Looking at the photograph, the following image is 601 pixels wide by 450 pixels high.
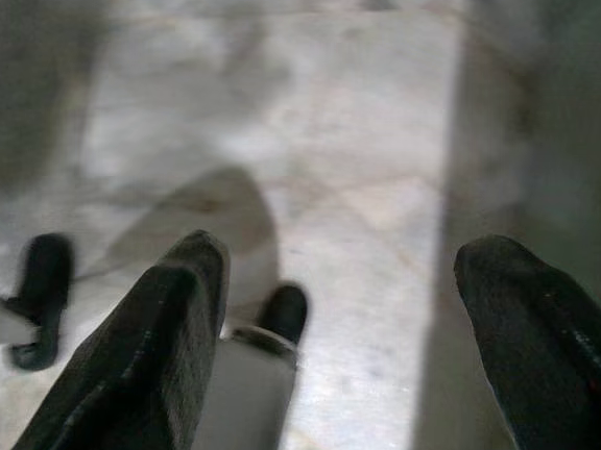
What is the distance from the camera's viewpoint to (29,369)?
0.604 meters

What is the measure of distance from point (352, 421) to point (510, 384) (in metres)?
0.613

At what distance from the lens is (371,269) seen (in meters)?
0.635

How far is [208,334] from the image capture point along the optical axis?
0.083 metres

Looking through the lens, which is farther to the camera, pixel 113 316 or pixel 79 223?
pixel 79 223

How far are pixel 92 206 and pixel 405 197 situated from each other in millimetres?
470

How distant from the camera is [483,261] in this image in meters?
0.088

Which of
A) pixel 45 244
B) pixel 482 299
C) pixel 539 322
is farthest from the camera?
pixel 45 244

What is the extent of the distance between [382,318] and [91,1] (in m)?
0.732

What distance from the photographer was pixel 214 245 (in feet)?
0.316

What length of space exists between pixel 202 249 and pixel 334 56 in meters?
0.623

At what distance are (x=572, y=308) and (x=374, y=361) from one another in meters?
0.600

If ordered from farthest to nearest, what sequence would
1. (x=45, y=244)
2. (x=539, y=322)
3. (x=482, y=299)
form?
(x=45, y=244) > (x=482, y=299) > (x=539, y=322)

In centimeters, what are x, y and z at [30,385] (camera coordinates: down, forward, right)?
(23.3, 62.3, -39.0)

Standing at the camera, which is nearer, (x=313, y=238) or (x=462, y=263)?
(x=462, y=263)

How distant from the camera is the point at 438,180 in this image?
64.4 cm

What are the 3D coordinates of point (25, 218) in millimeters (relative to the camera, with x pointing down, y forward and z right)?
(-10, 642, -411)

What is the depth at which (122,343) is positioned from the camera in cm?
6.1

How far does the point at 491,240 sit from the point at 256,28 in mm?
646

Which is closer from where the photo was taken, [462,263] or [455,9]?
[462,263]

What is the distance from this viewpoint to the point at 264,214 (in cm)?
64.0

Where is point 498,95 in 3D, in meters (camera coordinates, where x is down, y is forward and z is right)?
(-0.215, 0.694, 0.327)

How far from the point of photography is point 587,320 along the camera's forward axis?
0.064 meters
